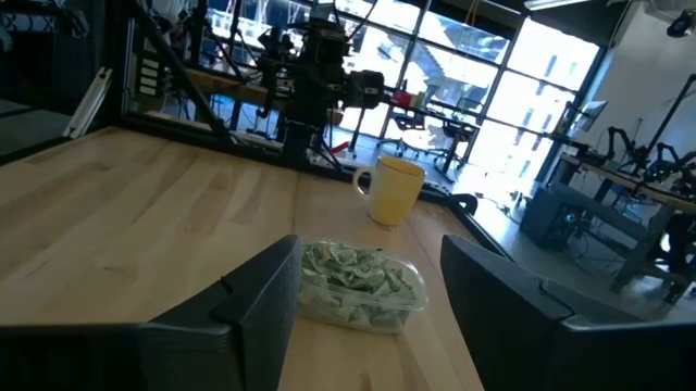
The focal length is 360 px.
### What is the remaining forward travel for the fingers to reach the container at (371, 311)? Tell me briefly.
18.4 centimeters or so.

